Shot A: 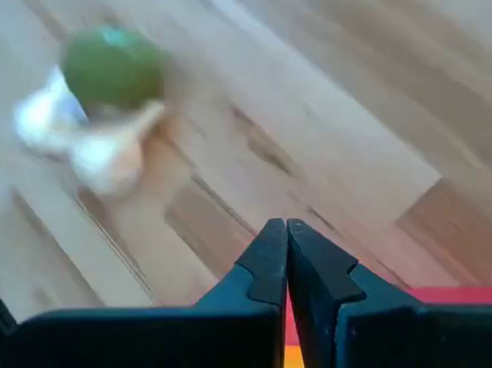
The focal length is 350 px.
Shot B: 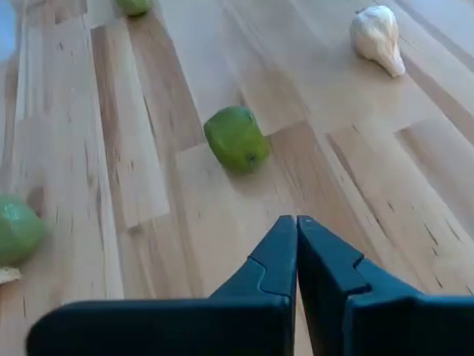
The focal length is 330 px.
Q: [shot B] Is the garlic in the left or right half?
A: Right
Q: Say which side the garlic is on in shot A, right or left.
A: Left
